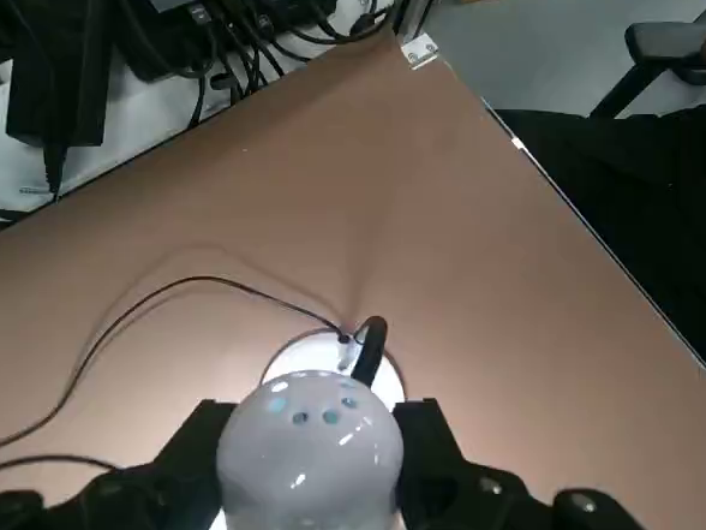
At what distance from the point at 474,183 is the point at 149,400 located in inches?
16.57

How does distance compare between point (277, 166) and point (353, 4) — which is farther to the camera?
point (353, 4)

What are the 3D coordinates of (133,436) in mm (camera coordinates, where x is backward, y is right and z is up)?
(-412, -197, -154)

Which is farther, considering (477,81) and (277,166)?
(477,81)

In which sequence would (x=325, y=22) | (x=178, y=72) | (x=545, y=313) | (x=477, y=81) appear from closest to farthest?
(x=178, y=72) < (x=545, y=313) < (x=325, y=22) < (x=477, y=81)

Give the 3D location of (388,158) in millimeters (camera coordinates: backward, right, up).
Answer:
(-541, 41, 124)

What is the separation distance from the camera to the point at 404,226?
521mm

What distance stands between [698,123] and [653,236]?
0.731 feet

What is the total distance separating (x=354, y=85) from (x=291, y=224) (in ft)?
0.641

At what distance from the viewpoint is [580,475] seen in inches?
18.96

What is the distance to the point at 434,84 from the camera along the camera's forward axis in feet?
1.911

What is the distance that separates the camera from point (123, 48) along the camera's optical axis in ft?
1.609

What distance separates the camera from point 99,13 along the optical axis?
44.3 centimetres

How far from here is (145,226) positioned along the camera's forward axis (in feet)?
1.526

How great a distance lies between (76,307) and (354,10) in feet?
1.575

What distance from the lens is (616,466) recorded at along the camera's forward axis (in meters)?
0.492

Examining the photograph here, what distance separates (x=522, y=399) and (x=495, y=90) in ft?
4.254

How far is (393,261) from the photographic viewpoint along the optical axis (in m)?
0.507

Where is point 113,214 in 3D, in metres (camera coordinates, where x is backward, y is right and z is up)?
(-0.462, -0.240, 0.051)

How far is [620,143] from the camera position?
81.2cm

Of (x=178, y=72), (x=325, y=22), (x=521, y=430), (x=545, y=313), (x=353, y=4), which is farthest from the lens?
(x=353, y=4)

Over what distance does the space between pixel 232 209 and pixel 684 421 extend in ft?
1.824

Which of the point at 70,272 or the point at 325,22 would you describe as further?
the point at 325,22
